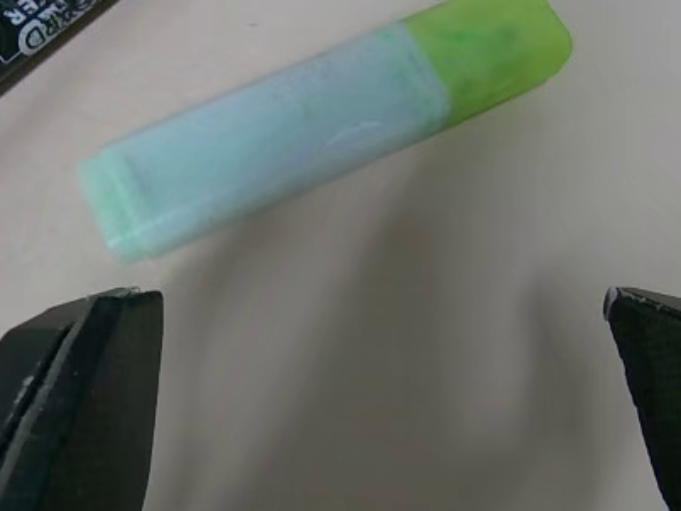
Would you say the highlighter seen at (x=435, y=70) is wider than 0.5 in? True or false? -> true
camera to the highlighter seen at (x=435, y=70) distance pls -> The camera is 0.147 m from the highlighter seen at (x=435, y=70).
